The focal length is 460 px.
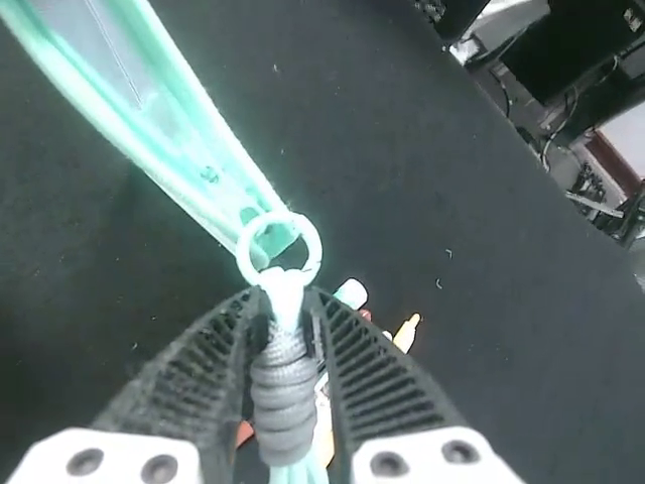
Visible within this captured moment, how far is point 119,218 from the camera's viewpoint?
0.31 m

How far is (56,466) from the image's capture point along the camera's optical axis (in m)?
0.07

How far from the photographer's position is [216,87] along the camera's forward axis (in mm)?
366

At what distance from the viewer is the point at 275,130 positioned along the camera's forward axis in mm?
372

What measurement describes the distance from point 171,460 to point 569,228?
0.47 metres

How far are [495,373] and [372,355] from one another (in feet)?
1.02

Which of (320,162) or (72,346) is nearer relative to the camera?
(72,346)

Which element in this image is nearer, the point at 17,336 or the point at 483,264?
the point at 17,336

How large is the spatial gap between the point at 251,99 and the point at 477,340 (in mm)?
269

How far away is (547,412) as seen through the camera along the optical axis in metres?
0.38

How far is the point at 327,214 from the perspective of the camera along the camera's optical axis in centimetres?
36.4

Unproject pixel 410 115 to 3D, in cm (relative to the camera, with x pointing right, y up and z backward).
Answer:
(8.8, 11.2, -42.9)

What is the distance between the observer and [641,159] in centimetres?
152.1

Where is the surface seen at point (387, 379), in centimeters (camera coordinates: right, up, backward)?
(1.4, -2.9, -9.3)

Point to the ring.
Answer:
(280,248)

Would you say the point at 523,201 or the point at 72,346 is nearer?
the point at 72,346

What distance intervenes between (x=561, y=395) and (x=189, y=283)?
0.32 metres

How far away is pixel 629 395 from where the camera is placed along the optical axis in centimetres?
40.9
